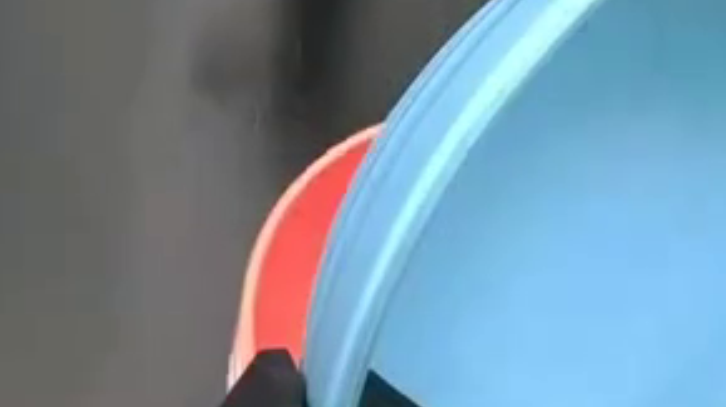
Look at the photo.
Of the point at (38, 214) and the red bowl at (287, 270), the one nearer the lens is the red bowl at (287, 270).
The direct distance between the point at (252, 222) and the red bowl at (287, 270) works out to 0.219 metres.
The z-distance from the camera to the point at (443, 398) is 0.127 metres.
